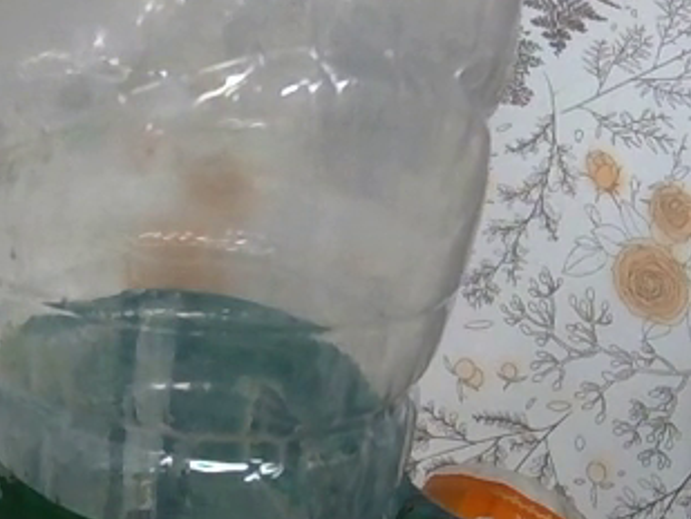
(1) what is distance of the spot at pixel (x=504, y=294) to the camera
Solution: about 39.6 centimetres
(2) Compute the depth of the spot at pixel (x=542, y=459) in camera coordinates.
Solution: about 37.2 centimetres
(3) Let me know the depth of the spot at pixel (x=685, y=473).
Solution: about 39.4 centimetres
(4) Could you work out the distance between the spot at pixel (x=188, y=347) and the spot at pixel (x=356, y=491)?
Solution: about 3.0 centimetres
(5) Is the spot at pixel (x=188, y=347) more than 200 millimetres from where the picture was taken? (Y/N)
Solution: N
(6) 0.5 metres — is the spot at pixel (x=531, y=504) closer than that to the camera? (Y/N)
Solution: Y
